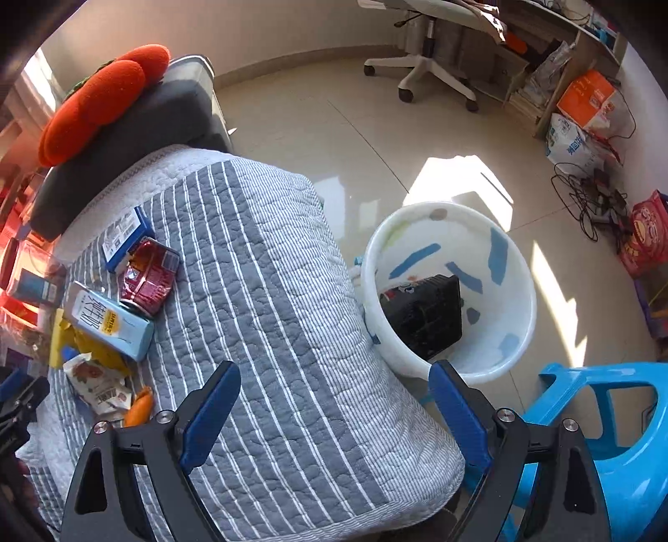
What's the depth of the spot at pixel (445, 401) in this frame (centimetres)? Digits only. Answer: 9.1
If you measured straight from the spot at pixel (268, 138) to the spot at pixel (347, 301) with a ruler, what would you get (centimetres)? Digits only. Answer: 76.9
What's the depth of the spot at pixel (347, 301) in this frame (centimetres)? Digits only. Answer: 26.6
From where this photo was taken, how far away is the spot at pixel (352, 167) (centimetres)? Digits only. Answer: 67.8
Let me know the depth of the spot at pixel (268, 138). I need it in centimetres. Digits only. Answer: 75.2
